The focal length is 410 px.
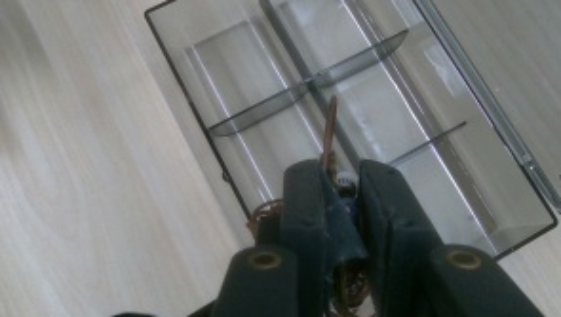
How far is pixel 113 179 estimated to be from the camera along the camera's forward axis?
23.3 centimetres

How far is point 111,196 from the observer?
0.23m

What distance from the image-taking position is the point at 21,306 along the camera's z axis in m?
0.22

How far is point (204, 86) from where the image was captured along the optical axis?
24.2cm

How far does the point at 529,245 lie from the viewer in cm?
22.1

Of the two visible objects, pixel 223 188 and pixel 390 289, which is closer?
pixel 390 289

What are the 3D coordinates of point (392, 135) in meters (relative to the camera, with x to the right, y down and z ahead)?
(0.064, -0.013, 0.232)

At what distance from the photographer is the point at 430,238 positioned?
2.95 inches

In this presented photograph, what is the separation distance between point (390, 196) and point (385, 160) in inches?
5.83

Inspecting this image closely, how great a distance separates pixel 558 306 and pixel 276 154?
0.17 meters

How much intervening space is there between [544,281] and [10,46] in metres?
0.33

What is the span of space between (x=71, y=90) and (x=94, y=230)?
0.273 feet

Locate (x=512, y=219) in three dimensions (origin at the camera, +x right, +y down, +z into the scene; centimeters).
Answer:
(12.7, 3.3, 21.9)

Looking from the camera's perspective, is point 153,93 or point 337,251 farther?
point 153,93

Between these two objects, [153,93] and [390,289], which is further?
[153,93]

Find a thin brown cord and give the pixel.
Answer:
[331, 131]

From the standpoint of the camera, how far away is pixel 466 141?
230mm

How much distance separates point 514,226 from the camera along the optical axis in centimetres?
21.4
